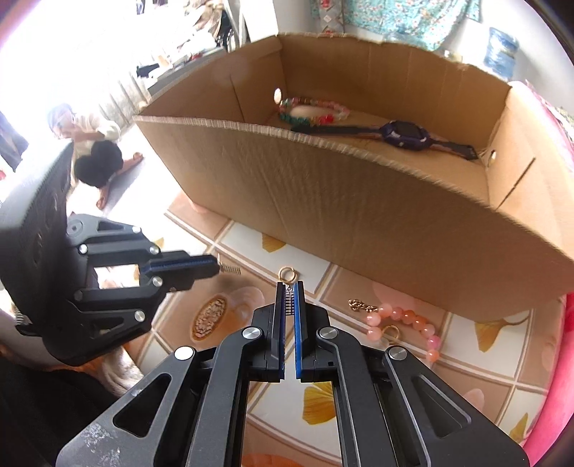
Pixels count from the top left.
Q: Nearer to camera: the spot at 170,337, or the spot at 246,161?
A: the spot at 246,161
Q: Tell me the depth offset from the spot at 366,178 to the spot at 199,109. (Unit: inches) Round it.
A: 4 inches
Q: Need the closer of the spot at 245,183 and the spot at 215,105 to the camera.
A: the spot at 245,183
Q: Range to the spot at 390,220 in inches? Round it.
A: 3 inches
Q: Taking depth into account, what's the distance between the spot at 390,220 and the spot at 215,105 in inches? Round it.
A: 8 inches
